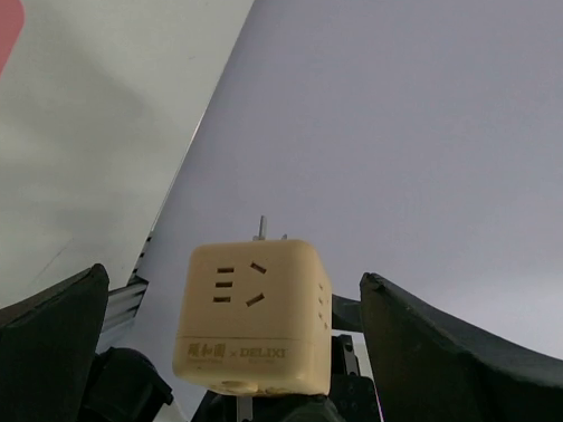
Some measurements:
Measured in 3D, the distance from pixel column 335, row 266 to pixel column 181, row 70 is 38.9 centimeters.
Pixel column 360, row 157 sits 72.3 centimeters from the camera.
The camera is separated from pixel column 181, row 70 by 53.3 centimeters.
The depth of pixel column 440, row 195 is 70.9 centimeters.
